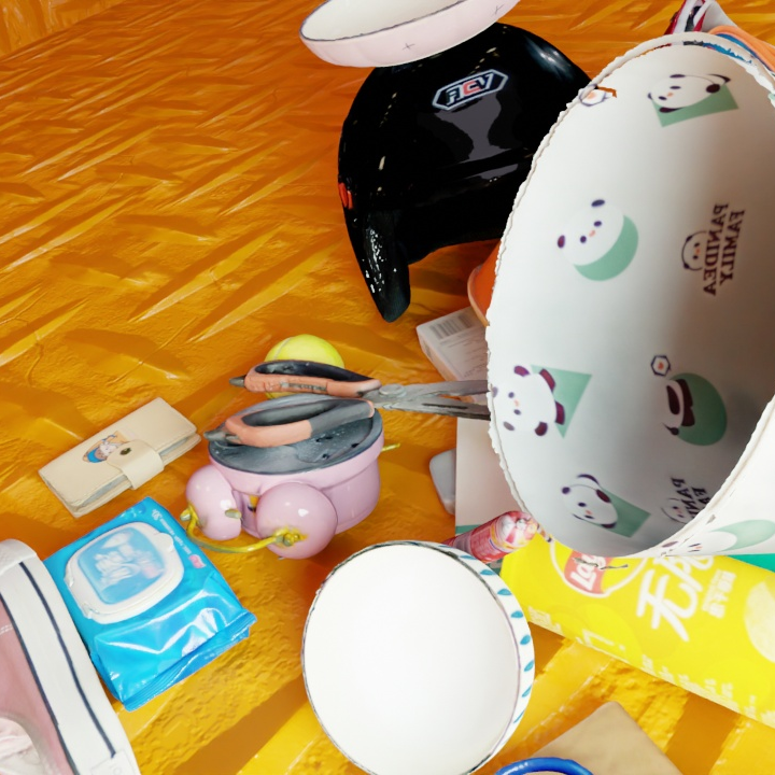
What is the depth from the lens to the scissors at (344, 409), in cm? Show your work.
Opposite edges: (228, 420), (490, 418)
Physical size parallel to the image plane ≈ 17.7 cm
Size in pixels = √((490 − 228)² + (420 − 418)²) = 262 px
Focal length ≈ 990 px
Depth = focal length × physical size ÷ size in pixels = 990 × 17.7 ÷ 262 = 66.9 cm
